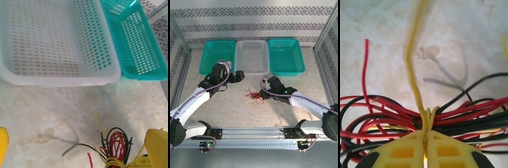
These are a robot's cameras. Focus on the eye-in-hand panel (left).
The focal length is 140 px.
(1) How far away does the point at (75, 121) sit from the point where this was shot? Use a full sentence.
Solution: From the lens, the point at (75, 121) is about 0.336 meters away.
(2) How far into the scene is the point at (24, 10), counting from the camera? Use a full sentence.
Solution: The point at (24, 10) lies at roughly 0.350 meters from the camera.
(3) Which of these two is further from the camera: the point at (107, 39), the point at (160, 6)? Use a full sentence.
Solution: In this photo, of the point at (107, 39) and the point at (160, 6), the more distant one is the point at (160, 6).
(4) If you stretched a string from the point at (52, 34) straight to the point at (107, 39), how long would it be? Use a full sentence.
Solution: The Euclidean distance from the point at (52, 34) to the point at (107, 39) measures 0.152 meters.
